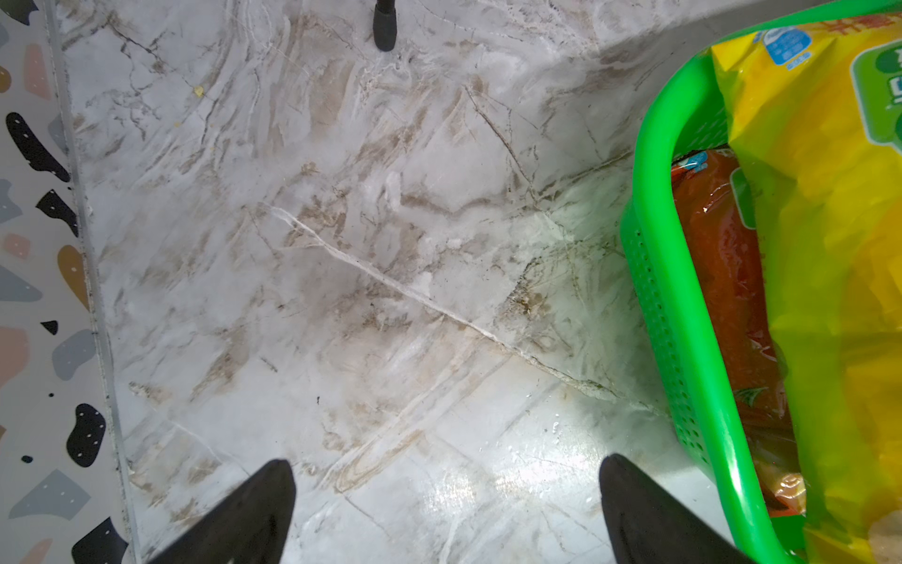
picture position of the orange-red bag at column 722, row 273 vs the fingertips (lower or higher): higher
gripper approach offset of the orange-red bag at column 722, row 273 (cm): 11
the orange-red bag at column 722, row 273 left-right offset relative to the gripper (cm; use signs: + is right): +16
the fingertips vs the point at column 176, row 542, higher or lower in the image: higher
